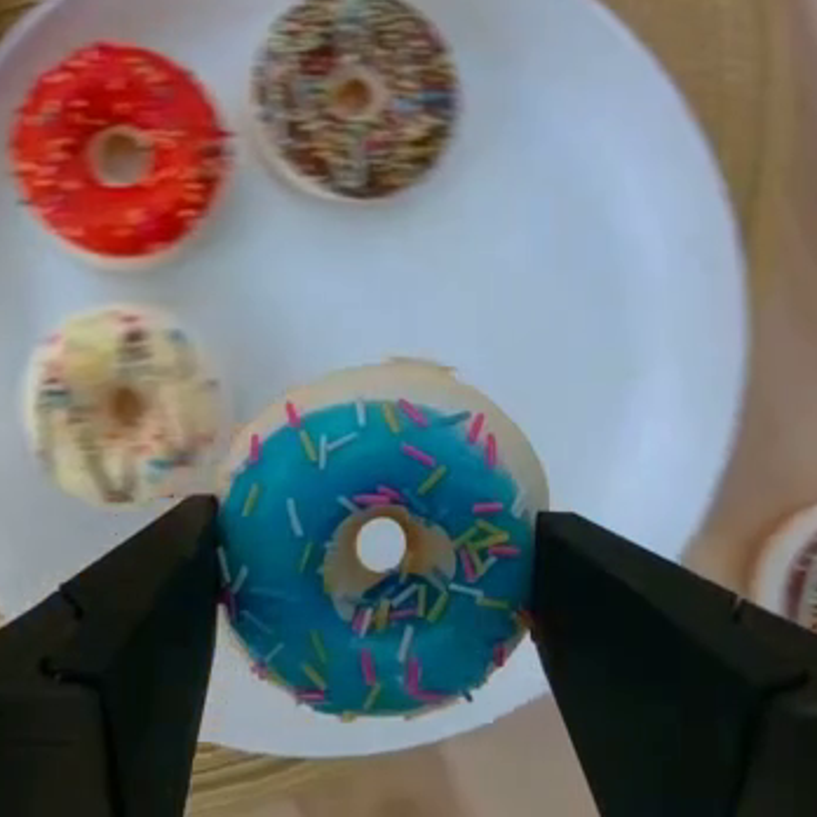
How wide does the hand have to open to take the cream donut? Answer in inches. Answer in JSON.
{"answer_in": 1.7}
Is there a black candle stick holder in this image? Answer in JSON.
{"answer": false}
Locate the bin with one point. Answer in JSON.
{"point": null}
